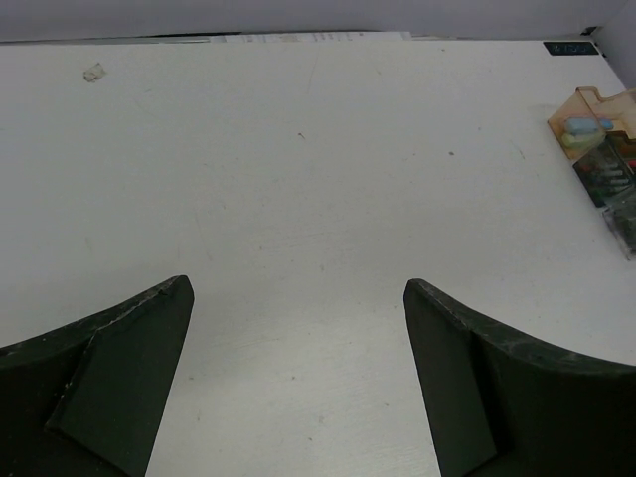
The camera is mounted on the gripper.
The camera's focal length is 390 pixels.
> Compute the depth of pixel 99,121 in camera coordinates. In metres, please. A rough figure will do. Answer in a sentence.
Looking through the camera, pixel 99,121 is about 0.45 m away.
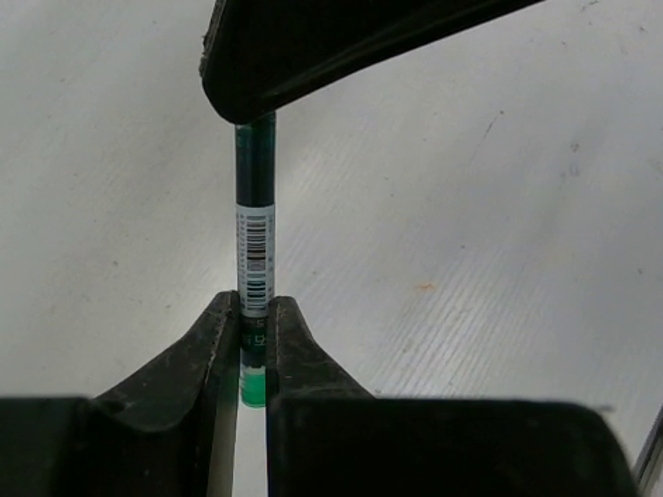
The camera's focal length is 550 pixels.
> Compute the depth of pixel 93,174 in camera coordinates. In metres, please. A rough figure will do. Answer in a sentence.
Looking through the camera, pixel 93,174 is about 0.31 m away.
